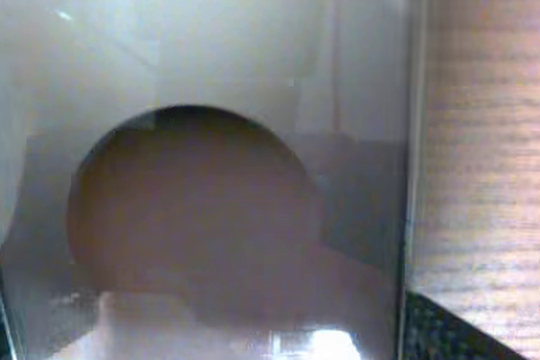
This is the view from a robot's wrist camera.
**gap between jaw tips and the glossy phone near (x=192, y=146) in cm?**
3.8 cm

